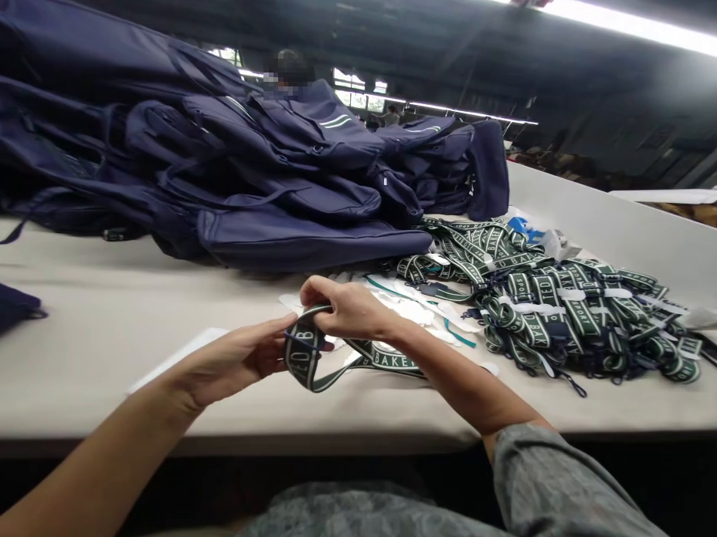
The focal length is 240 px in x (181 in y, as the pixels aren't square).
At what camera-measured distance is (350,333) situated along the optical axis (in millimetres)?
261

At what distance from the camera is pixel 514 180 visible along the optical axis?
1.209 m

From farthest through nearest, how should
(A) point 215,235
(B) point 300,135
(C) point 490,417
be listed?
(B) point 300,135
(A) point 215,235
(C) point 490,417

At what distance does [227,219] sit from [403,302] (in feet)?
1.459

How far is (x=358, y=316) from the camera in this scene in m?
0.260

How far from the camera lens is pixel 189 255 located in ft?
2.250

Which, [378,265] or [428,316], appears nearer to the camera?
[428,316]

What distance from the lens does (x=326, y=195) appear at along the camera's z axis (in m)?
0.674

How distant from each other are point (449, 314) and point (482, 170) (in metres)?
0.894

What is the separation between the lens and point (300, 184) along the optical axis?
0.660 m

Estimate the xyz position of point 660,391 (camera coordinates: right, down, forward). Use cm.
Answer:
(62.2, 34.0, 40.8)

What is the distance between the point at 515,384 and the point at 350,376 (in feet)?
1.027

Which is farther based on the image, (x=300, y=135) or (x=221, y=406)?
(x=300, y=135)

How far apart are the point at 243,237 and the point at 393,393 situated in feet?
1.500

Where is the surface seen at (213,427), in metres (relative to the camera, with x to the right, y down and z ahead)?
(-0.206, 0.307, 0.378)

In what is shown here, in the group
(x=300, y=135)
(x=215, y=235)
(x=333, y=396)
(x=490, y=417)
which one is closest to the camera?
(x=490, y=417)

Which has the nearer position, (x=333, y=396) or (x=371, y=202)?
(x=333, y=396)

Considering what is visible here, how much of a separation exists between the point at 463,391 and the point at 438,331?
26.7 cm

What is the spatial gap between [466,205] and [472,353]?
0.959 metres

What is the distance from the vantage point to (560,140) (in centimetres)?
623.4

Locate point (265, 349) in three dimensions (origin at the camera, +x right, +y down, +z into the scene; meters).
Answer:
(-0.102, 0.121, 0.287)

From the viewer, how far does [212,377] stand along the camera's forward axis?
0.770ft

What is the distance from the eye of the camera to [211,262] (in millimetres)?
703
